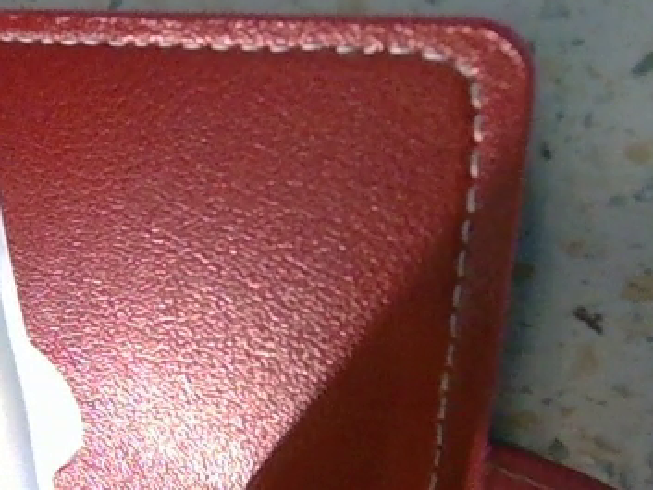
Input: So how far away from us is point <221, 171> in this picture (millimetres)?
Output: roughly 75 mm
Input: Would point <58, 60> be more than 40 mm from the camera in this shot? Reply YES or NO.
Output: YES
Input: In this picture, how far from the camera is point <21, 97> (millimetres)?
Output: roughly 82 mm
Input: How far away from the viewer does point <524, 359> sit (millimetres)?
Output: roughly 73 mm
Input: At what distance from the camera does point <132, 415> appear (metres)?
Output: roughly 0.090 m
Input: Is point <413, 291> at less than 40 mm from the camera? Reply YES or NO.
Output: NO
